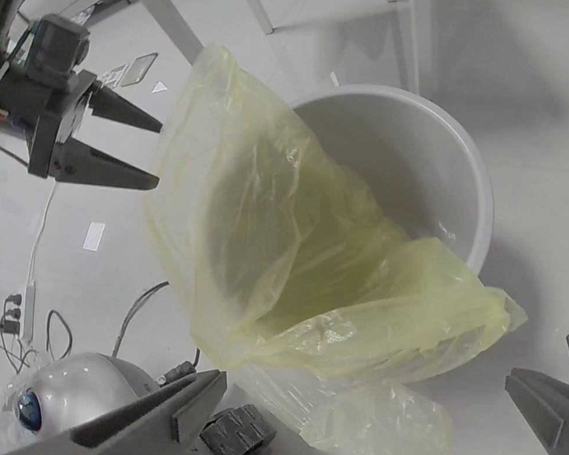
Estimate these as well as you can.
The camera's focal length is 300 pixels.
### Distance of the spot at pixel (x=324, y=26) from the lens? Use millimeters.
679 millimeters

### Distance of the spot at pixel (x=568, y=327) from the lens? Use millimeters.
281 millimeters

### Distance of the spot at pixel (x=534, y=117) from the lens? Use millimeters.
390 millimeters

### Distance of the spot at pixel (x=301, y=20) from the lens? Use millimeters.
725 millimeters

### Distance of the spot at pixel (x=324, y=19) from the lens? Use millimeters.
692 millimeters

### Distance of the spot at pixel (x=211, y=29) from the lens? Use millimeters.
889 millimeters

